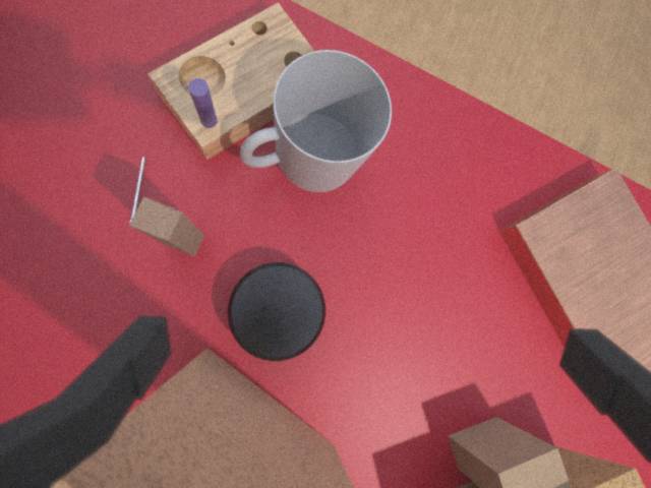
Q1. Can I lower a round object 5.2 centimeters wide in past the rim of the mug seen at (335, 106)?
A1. Yep.

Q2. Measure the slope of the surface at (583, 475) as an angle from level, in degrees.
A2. 79°.

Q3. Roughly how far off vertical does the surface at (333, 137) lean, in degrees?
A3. 90°.

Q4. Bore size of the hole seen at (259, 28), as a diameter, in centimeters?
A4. 1.5 centimeters.

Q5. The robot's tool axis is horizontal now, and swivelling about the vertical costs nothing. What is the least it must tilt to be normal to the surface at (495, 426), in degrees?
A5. 0°.

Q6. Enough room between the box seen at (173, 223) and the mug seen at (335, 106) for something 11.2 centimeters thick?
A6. Nope.

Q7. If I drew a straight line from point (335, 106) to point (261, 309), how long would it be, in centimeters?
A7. 20.7 centimeters.

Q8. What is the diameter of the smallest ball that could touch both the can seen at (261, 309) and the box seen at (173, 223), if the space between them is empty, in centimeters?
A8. 4.9 centimeters.

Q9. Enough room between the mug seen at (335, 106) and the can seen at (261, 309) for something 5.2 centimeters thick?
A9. Yep.

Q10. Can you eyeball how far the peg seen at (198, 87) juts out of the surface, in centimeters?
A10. 5.5 centimeters.

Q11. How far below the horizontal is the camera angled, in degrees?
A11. 78°.

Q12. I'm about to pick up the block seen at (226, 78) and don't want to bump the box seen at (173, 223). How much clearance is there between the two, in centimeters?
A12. 6.9 centimeters.

